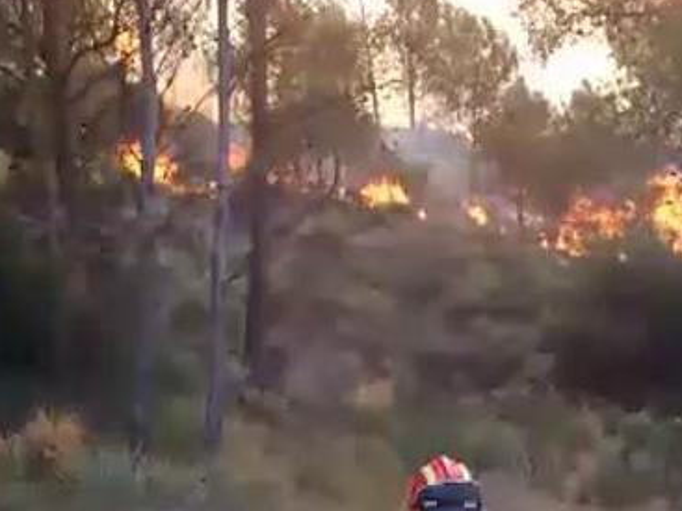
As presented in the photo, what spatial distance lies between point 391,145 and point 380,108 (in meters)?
2.18

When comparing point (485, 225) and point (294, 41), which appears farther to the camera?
point (485, 225)

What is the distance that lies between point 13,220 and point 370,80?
4632 millimetres

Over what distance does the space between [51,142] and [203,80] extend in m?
2.19

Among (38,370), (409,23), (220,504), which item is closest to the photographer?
(220,504)

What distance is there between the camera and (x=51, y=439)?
572 inches

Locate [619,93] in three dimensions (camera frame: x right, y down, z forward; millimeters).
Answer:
(3190, -1849, 20547)

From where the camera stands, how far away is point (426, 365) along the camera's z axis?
85.6ft

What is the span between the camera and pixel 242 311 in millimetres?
26120

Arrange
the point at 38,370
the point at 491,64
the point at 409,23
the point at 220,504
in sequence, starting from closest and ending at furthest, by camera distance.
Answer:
the point at 220,504 < the point at 38,370 < the point at 409,23 < the point at 491,64

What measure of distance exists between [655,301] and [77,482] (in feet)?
42.8

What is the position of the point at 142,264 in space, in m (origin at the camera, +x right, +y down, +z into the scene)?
(-2.04, 0.09, 18.12)

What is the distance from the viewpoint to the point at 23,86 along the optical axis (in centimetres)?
1832

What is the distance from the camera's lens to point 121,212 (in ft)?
67.0

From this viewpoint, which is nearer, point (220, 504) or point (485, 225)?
point (220, 504)

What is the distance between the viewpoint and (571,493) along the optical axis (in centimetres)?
1659

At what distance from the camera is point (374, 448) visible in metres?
17.2

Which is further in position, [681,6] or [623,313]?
[623,313]

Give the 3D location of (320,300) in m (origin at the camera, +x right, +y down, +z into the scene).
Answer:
(-0.33, 0.72, 28.61)

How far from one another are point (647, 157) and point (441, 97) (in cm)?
886

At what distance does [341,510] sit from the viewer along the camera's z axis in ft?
42.7

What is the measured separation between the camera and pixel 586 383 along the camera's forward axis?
2423 centimetres

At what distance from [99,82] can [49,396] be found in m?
3.45
